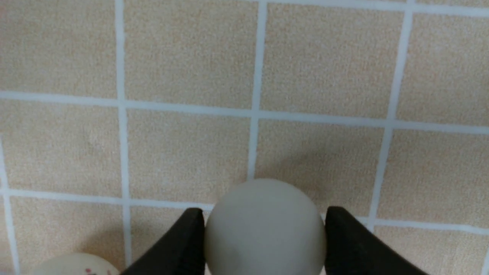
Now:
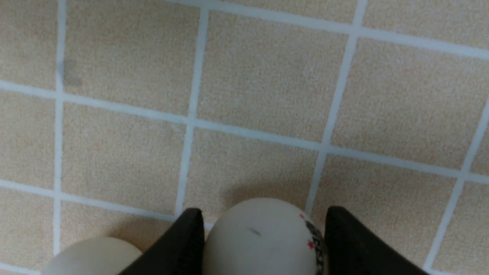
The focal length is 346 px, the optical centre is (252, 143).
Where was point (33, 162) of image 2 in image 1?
out of view
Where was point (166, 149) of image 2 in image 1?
out of view
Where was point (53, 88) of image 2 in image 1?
out of view
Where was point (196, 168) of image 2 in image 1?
[20, 232]
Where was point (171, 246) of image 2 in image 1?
on the gripper
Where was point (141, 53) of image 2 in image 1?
out of view
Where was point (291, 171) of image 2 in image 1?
[103, 225]
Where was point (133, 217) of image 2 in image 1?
out of view
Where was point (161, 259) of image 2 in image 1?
on the gripper
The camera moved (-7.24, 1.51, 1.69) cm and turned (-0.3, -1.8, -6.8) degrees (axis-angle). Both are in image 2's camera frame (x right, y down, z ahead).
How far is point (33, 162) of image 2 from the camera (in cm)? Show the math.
Same point in image 1: out of view, so can't triangulate
Estimated depth ≈ 13.2 cm
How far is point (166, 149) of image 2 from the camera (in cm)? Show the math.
Same point in image 1: out of view, so can't triangulate
Estimated depth ≈ 12.6 cm
